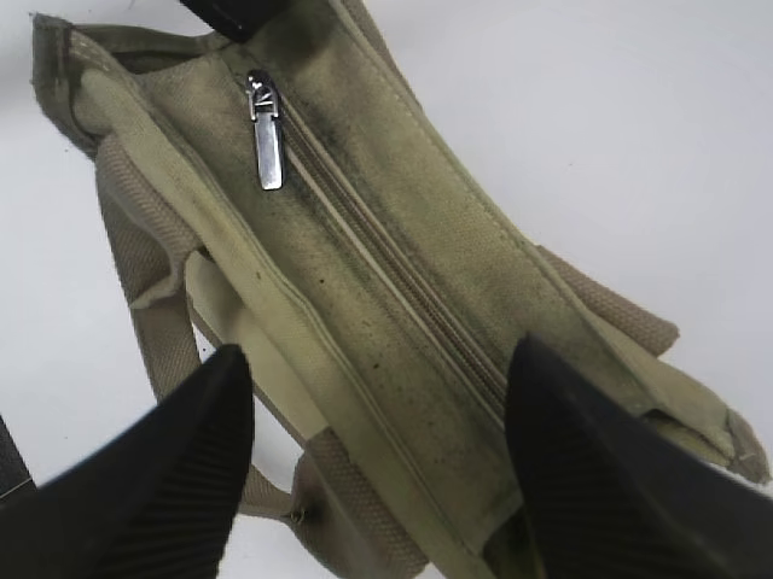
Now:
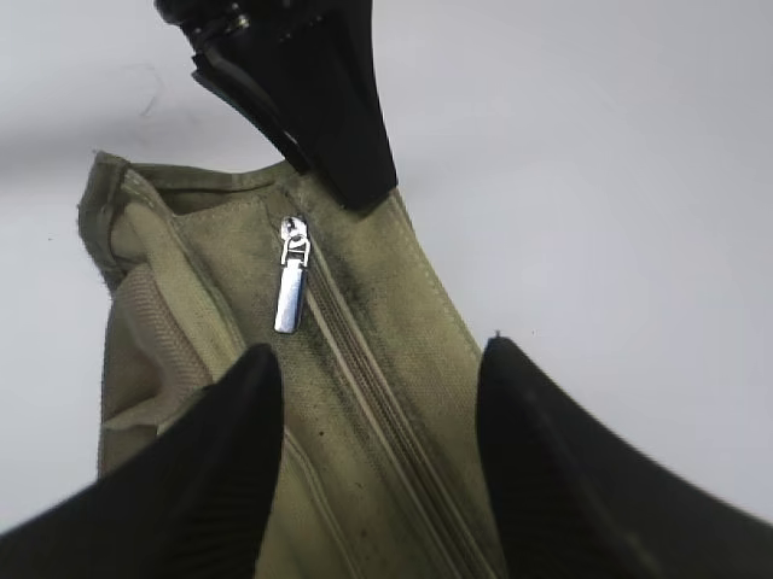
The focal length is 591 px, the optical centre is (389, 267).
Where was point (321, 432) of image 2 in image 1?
[322, 280]
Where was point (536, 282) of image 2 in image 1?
[573, 120]
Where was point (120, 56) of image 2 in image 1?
out of view
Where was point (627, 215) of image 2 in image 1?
[670, 26]
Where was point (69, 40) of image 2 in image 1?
out of view
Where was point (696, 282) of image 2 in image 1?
[755, 89]
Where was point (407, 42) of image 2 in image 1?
out of view
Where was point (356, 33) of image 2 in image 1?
out of view
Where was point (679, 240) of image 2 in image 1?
[732, 44]
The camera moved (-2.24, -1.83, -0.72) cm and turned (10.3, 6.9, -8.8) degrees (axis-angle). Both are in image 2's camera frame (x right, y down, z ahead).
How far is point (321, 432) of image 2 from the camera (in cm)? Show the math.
Same point in image 1: (322, 280)
Lens distortion: small
Without the rotation = (322, 280) rotated by (-10.3, -6.9, 8.8) degrees = (237, 372)
Parallax in x = 237 - 321 = -84 px
Pixels from centre = 237 - 389 = -152 px
Depth = (focal length · move right - pixels from centre · move ahead) / parallax = (591 · (-2.24) - (-152) · (-0.72)) / (-84) = (-1323.84 - 109.44) / (-84) = -1433.28 / (-84) = 17.1 cm
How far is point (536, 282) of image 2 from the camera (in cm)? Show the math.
Same point in image 1: (573, 120)
Lens distortion: small
Without the rotation = (573, 120) rotated by (-10.3, -6.9, 8.8) degrees = (505, 254)
Parallax in x = 505 - 536 = -31 px
Pixels from centre = 505 - 389 = 116 px
Depth = (focal length · move right - pixels from centre · move ahead) / parallax = (591 · (-2.24) - 116 · (-0.72)) / (-31) = (-1323.84 - (-83.52)) / (-31) = -1240.32 / (-31) = 40.0 cm
